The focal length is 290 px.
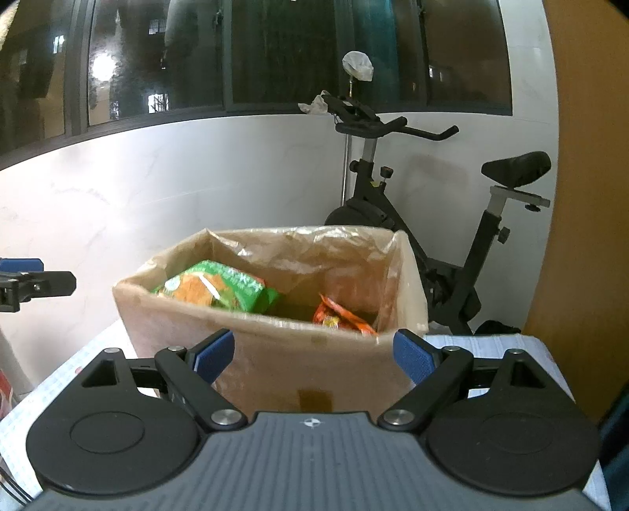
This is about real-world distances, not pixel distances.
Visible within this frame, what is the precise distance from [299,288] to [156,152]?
0.90m

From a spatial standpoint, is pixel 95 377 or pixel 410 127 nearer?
pixel 95 377

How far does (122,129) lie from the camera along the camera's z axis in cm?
87.3

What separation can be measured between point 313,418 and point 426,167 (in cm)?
128.5

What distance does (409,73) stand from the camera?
1197mm

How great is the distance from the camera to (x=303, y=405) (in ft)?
0.69

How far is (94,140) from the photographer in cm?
77.6

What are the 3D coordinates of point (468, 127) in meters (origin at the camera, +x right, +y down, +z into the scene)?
(0.610, -0.517, 0.938)

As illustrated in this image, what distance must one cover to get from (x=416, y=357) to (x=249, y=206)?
1.21 m

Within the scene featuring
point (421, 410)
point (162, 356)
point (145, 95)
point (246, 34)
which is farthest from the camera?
point (246, 34)

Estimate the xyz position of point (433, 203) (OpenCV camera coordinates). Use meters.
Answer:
(0.526, -0.245, 1.174)

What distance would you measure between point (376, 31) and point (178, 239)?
1.50m

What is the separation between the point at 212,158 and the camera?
1.08 metres

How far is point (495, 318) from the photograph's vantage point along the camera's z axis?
1.02 meters

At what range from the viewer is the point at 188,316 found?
206mm

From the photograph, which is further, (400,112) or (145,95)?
(400,112)

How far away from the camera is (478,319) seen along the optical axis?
1090 mm

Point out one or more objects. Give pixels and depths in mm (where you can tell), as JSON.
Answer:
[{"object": "brown cardboard box", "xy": [274, 353], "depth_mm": 194}, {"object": "white table", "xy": [510, 342], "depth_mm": 422}, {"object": "orange pack", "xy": [342, 316]}, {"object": "black exercise bike", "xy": [483, 241], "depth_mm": 801}, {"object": "green pack", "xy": [220, 289]}]
